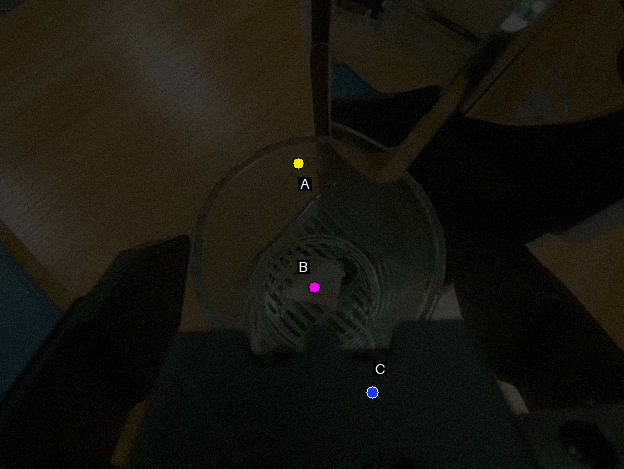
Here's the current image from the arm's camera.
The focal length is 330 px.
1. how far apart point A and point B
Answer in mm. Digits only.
76
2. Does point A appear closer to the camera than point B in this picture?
Yes.
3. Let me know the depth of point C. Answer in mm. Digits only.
46
